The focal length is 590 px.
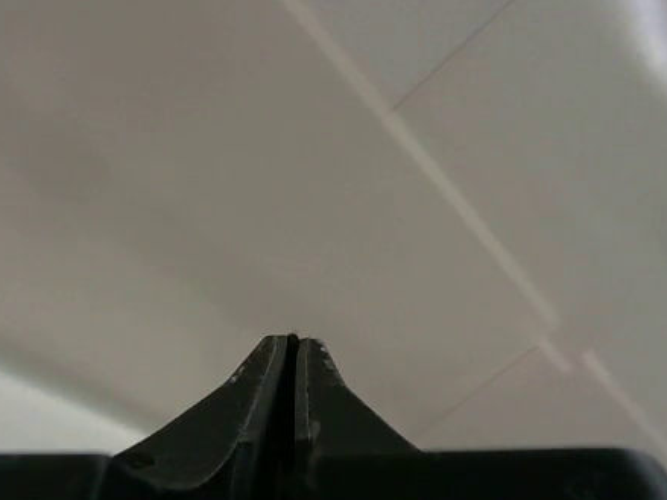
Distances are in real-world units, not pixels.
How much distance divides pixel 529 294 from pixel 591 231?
0.141m

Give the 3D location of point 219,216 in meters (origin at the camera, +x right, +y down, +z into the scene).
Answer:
(-0.133, -0.038, 0.690)

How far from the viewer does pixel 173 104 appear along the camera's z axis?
600mm

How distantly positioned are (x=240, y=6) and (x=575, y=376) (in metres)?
0.743

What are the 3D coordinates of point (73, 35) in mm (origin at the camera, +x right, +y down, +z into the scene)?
(-236, -194, 538)

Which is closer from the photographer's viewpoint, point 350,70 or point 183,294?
point 350,70

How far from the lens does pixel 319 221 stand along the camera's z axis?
2.407ft

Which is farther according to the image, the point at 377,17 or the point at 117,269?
the point at 117,269

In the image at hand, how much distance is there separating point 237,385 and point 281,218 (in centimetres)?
61.3

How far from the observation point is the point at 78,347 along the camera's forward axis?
2.427 feet

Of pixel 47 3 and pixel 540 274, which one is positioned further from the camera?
pixel 540 274

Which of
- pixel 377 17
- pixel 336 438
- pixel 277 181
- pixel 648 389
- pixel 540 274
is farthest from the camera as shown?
pixel 648 389

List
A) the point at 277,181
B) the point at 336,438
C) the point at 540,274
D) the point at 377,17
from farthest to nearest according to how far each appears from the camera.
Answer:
the point at 540,274, the point at 277,181, the point at 377,17, the point at 336,438

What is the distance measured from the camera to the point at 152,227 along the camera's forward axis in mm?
671

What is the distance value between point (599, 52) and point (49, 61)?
605 millimetres

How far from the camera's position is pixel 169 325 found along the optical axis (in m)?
0.763

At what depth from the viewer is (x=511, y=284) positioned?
901mm

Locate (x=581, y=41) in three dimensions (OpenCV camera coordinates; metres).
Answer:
(0.289, -0.242, 0.715)

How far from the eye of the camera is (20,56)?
534 mm

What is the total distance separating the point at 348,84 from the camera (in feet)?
2.123

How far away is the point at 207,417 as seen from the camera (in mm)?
90

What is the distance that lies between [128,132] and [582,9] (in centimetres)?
52.7

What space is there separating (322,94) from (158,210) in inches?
8.71
